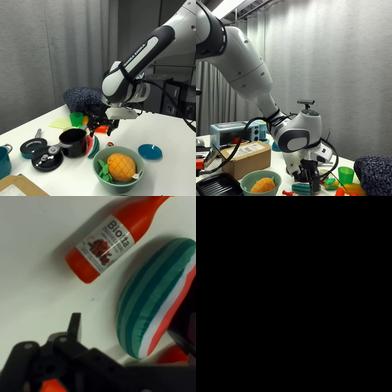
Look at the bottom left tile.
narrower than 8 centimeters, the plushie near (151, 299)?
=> yes
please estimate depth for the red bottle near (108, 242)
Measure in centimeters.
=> roughly 15.2 centimeters
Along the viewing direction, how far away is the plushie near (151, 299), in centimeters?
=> roughly 17.2 centimeters
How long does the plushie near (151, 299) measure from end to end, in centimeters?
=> roughly 12.4 centimeters
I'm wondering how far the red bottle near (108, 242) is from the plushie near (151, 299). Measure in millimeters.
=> roughly 62 millimeters
